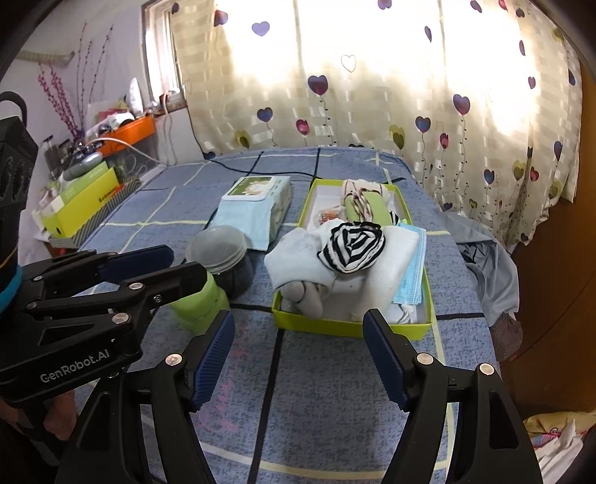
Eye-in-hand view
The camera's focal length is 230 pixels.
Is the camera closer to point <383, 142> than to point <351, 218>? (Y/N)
N
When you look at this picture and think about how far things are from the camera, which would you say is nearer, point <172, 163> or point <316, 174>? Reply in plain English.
Point <316, 174> is nearer the lens.
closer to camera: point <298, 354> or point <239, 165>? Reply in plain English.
Point <298, 354> is nearer.
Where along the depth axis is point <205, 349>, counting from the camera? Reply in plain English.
81 mm, roughly.
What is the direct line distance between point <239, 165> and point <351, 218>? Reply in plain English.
I'd say 414 mm.
